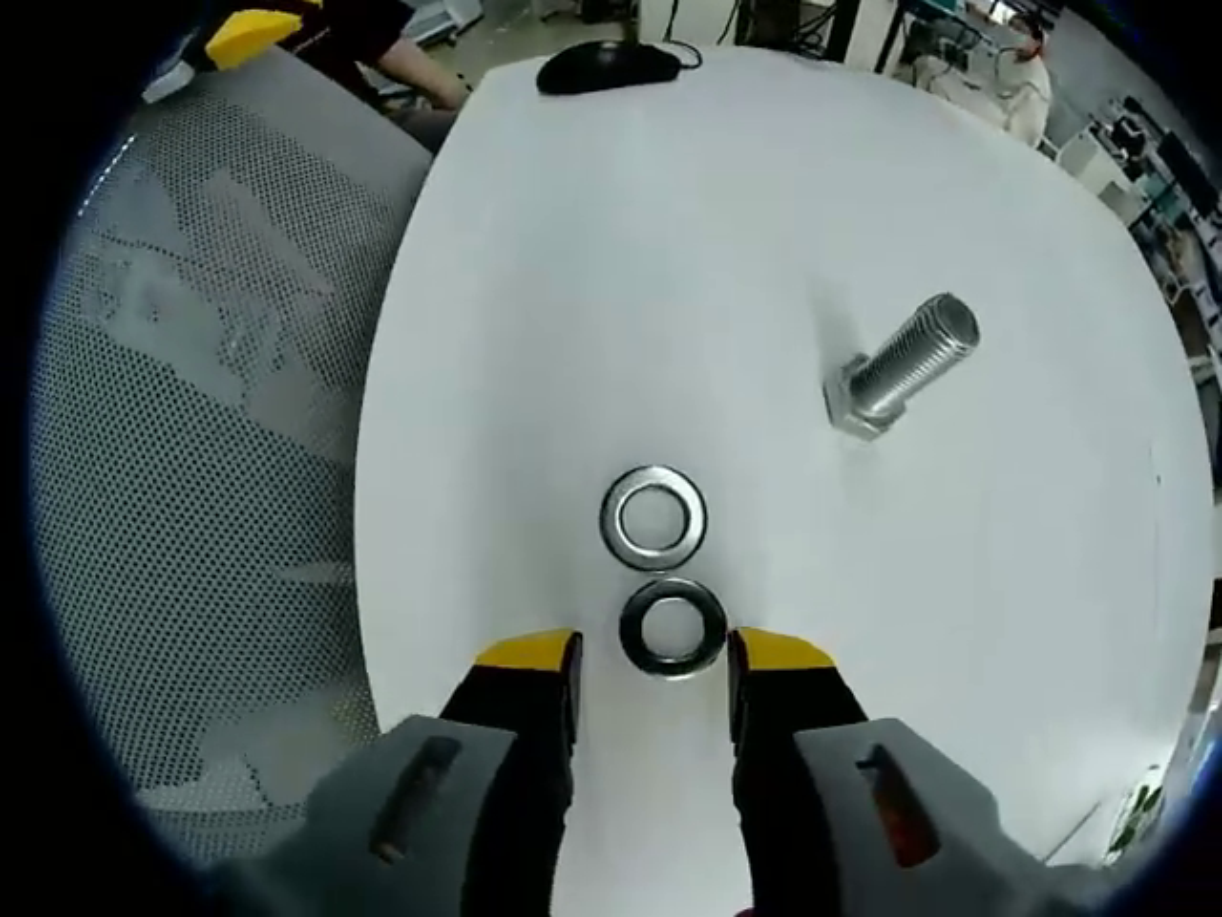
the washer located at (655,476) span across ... 1.4 inches
